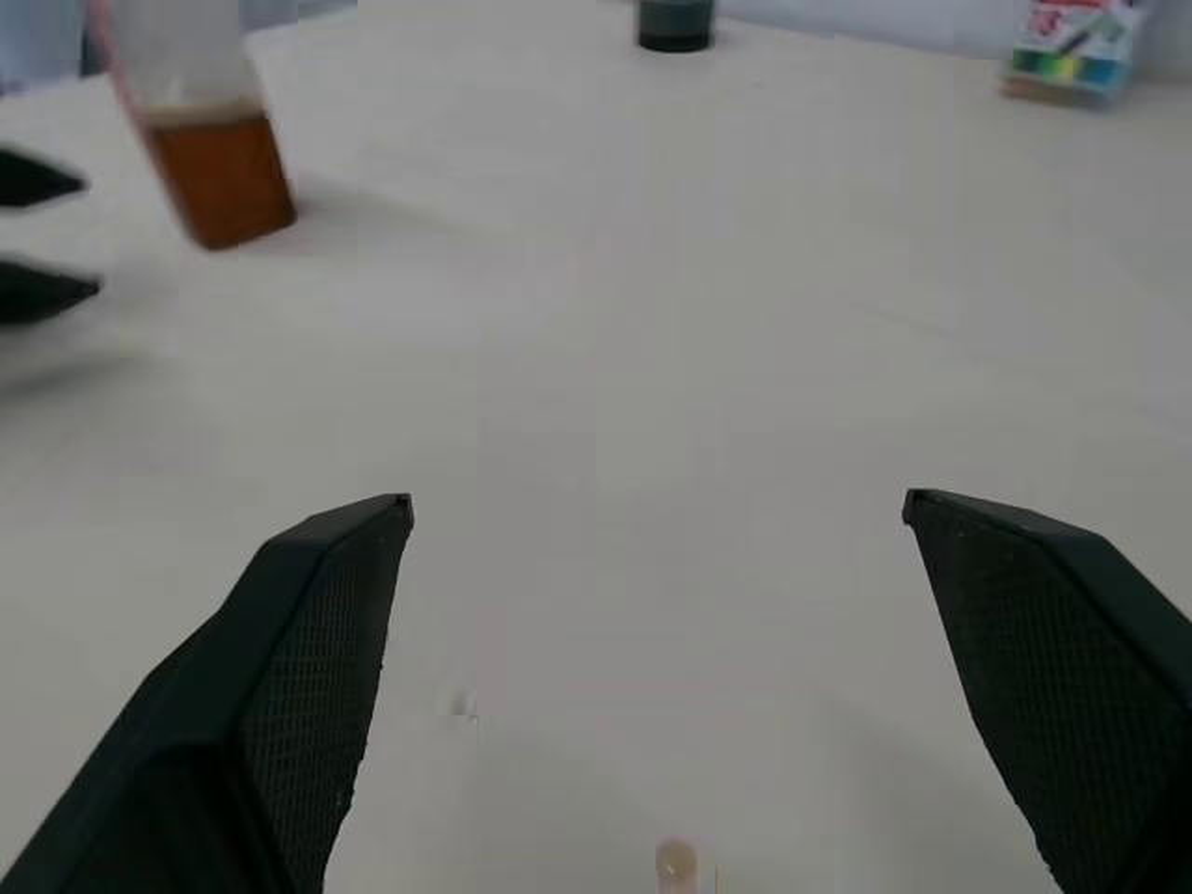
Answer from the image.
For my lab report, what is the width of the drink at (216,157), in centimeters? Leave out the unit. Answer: 5.5
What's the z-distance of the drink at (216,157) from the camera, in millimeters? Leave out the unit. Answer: 352
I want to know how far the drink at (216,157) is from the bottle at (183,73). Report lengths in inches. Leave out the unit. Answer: 1.5
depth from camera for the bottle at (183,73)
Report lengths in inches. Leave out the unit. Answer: 12.9
